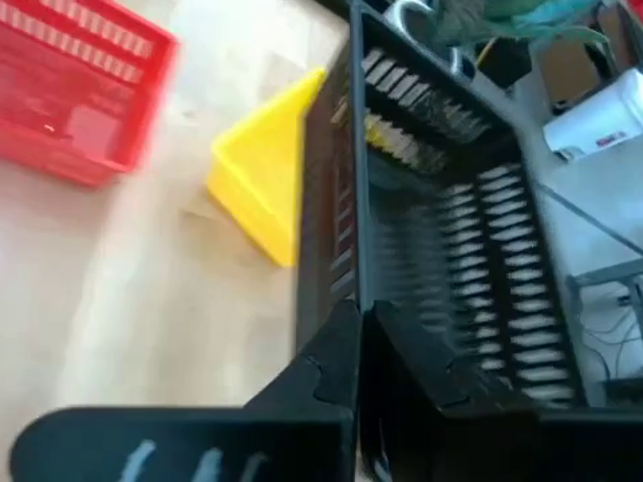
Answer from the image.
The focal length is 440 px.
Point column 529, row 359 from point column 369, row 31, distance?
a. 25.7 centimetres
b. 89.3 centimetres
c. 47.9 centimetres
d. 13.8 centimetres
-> d
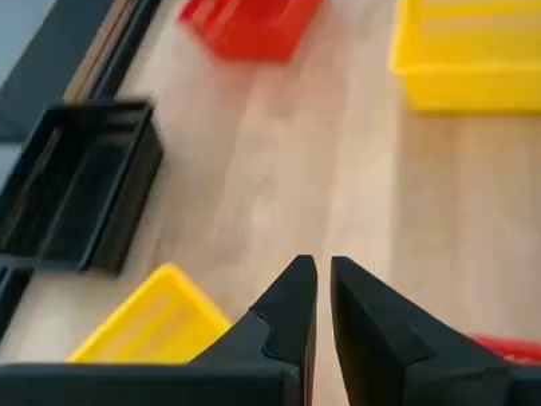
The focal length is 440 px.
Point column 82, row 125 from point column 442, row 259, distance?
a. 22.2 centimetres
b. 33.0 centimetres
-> b
